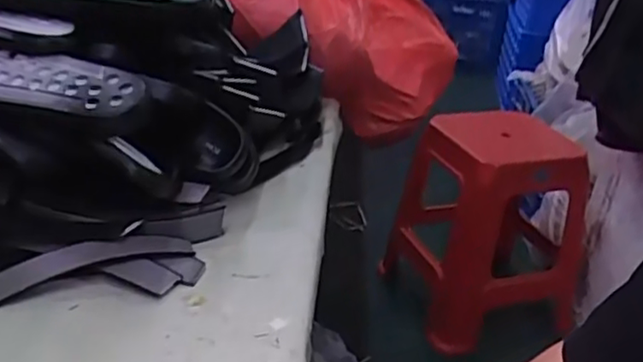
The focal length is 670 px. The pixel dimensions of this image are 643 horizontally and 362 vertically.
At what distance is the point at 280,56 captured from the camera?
0.874 m

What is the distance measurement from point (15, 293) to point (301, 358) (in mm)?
240

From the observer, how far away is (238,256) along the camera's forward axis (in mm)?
631

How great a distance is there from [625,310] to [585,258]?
4.430 ft

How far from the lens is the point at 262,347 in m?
0.523

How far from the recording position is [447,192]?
179.1cm

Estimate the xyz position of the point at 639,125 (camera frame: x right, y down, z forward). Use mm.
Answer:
(594, -104, 1261)

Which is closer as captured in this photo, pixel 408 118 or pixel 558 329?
pixel 408 118

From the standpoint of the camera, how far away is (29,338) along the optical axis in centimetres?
51.5

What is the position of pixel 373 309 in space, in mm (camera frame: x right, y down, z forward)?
(134, 333, 1729)

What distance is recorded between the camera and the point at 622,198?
1.533 metres

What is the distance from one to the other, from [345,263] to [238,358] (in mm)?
1363

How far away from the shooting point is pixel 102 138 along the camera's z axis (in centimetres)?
55.5

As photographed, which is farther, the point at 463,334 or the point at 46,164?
the point at 463,334

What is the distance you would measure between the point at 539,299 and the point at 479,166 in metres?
0.401

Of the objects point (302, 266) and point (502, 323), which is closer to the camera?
point (302, 266)

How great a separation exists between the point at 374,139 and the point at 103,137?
1.902 feet

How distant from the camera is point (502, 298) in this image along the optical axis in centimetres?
156.2

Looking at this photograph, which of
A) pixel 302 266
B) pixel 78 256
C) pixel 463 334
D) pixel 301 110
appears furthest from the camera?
pixel 463 334

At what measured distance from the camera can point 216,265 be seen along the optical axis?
0.615m

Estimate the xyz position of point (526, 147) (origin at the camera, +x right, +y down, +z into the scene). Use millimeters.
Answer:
(446, -73, 1462)

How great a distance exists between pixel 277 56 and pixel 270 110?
0.499 feet

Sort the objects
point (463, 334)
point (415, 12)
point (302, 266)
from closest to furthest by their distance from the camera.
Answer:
point (302, 266) → point (415, 12) → point (463, 334)
